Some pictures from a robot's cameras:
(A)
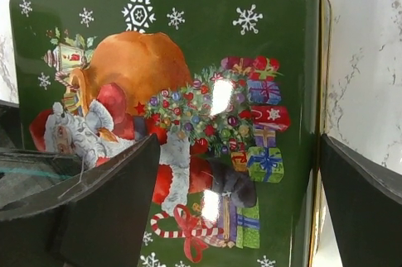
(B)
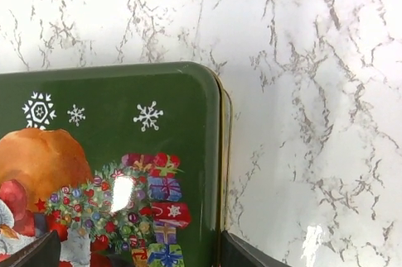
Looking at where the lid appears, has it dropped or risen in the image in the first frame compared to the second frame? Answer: Risen.
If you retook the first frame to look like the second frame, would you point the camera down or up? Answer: Up.
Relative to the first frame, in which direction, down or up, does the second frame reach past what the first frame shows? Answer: Up.
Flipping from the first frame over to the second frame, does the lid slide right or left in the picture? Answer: Left.
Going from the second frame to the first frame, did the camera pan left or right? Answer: Left.
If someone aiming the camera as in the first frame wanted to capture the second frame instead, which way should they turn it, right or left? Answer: Right.
